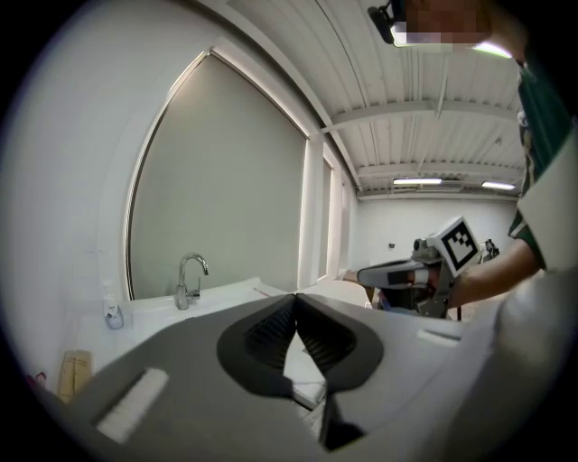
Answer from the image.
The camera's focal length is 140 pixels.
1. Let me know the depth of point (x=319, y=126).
1578 mm
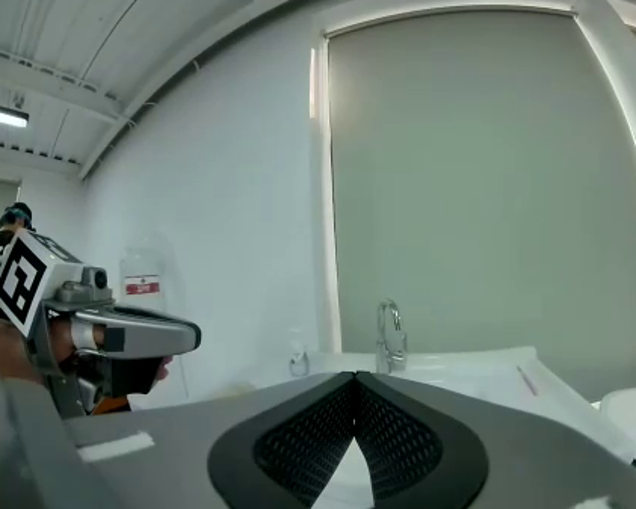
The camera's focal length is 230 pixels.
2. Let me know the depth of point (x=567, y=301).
535 mm
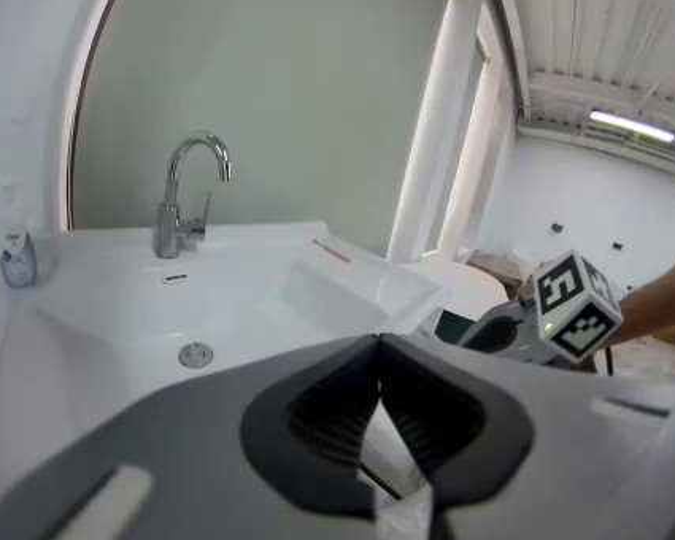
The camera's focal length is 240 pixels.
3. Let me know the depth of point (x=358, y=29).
652 mm
